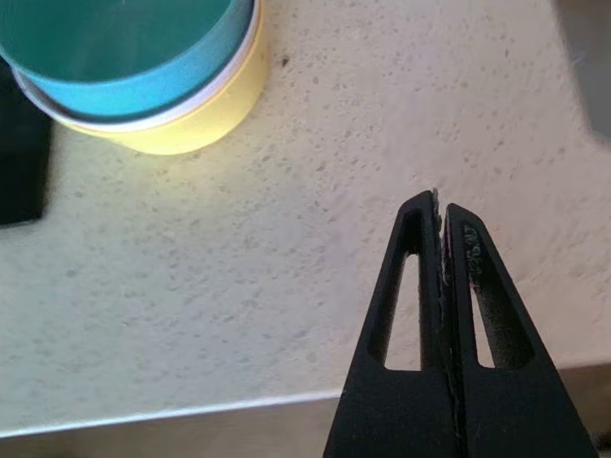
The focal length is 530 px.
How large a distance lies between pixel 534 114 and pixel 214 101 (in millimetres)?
159

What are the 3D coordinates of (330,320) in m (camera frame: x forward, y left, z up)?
(0.250, -0.012, -0.043)

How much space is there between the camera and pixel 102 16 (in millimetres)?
294

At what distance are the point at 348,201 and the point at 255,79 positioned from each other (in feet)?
0.25

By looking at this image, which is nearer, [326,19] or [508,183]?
[508,183]

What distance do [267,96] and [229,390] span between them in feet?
0.51

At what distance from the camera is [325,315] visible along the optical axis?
251mm

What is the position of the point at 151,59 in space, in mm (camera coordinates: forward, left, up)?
(291, 79, 88)

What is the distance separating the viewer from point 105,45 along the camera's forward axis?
0.29 metres

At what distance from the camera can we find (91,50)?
0.29 meters

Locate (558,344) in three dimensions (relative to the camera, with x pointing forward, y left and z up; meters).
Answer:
(0.224, -0.114, -0.052)

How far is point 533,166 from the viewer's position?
0.823ft

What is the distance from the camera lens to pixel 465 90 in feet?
0.89

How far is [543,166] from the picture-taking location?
250 millimetres

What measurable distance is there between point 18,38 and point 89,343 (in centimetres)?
14.4

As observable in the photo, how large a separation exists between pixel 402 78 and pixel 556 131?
0.09 m

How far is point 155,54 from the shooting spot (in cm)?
29.1

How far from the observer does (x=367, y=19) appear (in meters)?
0.30

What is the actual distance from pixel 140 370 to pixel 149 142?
11.0 cm
